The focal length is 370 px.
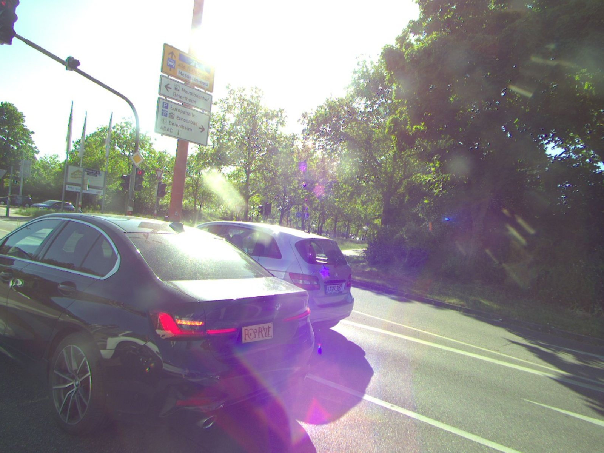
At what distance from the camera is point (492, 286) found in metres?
12.8

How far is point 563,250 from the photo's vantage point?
489 inches

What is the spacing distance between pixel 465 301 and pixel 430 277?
3375 millimetres

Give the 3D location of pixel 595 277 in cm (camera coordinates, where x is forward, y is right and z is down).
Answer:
(1087, 869, 146)

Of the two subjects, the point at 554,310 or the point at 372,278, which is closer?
the point at 554,310

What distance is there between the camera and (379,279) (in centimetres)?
1424

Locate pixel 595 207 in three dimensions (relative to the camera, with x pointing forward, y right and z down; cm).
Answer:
(1293, 1028, -63)

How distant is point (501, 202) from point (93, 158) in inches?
2571

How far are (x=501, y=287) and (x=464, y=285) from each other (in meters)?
1.17

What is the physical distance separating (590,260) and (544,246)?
1346 millimetres

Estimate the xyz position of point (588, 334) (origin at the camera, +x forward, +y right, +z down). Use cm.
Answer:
(853, 668, 242)

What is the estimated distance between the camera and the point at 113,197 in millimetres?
75349

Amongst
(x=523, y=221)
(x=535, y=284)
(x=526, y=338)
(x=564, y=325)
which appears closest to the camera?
(x=526, y=338)

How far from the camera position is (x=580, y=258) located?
1174 cm

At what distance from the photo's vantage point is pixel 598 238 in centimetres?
1252

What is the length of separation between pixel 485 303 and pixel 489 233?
549cm

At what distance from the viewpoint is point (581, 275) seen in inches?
439

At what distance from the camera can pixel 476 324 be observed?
881 cm

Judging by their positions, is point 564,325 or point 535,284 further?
point 535,284

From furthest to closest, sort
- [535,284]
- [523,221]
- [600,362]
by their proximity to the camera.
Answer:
[523,221] → [535,284] → [600,362]

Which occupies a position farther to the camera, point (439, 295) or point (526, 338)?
point (439, 295)

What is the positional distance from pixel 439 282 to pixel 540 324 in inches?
179

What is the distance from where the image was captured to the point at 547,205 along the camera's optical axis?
580 inches
